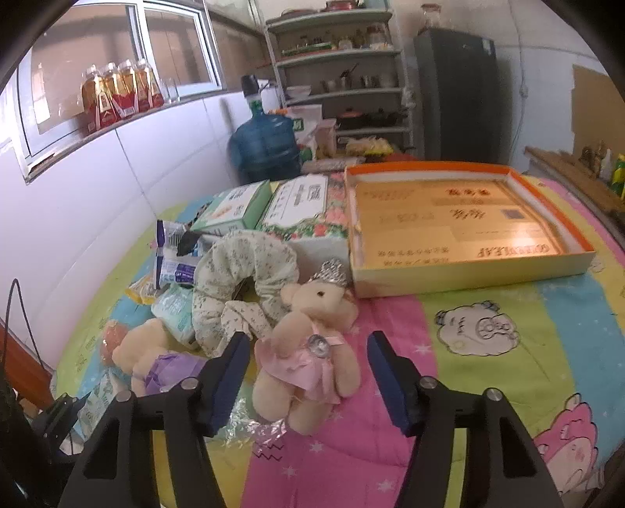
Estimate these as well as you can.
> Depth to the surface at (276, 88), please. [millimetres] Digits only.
1464
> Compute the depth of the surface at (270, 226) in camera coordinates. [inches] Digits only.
8
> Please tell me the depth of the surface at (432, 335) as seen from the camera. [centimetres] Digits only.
16
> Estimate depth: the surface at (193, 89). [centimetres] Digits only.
70
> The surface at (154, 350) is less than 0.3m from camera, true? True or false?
true
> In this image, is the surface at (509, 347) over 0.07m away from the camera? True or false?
true
